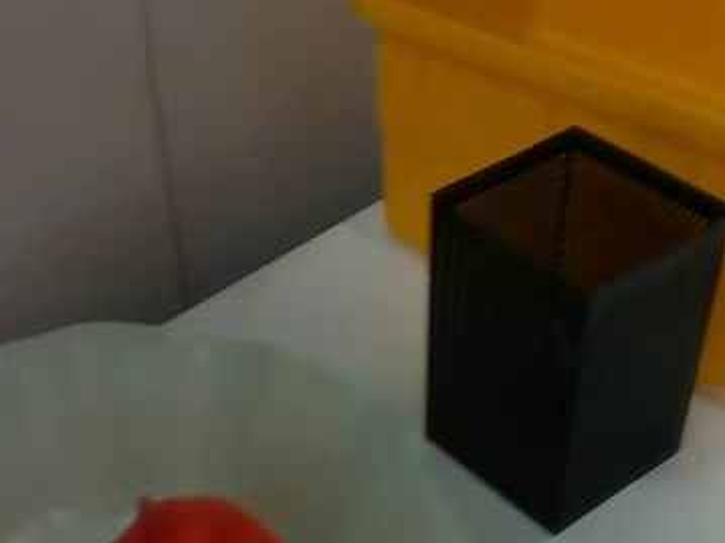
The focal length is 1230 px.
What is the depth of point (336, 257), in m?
0.559
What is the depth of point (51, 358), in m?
0.425
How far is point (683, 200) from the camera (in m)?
0.407
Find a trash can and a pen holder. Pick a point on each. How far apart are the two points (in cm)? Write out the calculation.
Trash can: at (669, 107), depth ≈ 42.0 cm
Pen holder: at (578, 328), depth ≈ 37.3 cm
Offset across the image ≈ 8.8 cm
Depth offset = 42.0 - 37.3 = 4.7 cm
Straight-line distance = √(offset across the image² + depth offset²) = √(8.8² + 4.7²) = 10.0 cm
